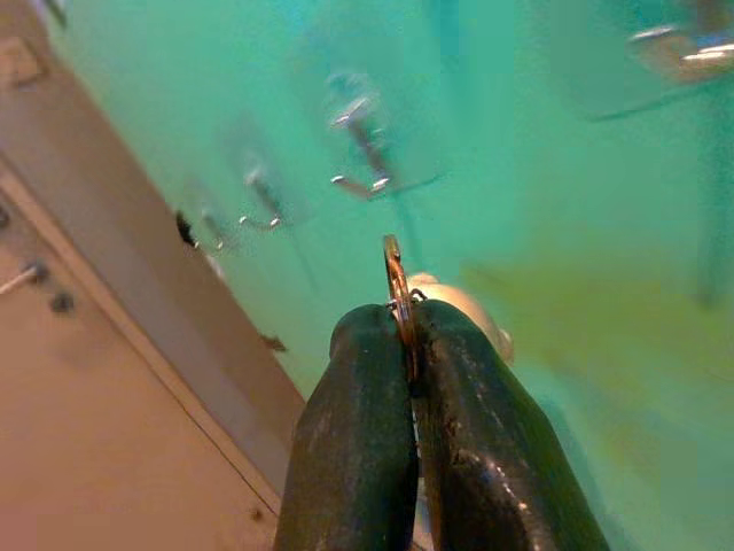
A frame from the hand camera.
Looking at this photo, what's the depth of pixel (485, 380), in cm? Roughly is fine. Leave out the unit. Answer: 7
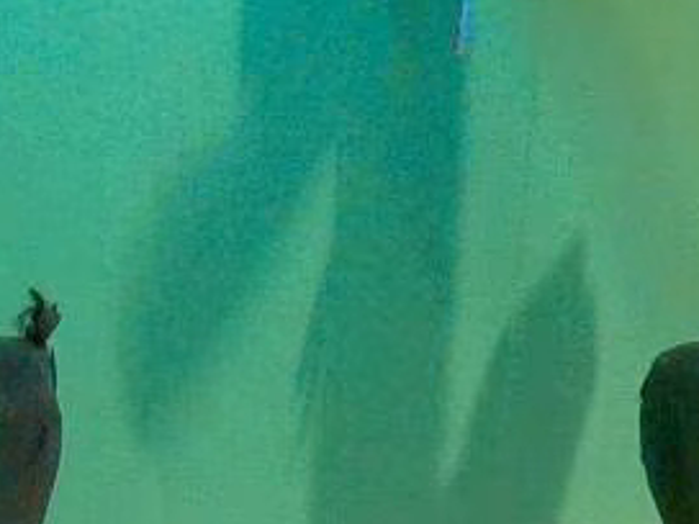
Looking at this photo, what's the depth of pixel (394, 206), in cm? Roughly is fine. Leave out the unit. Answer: 27
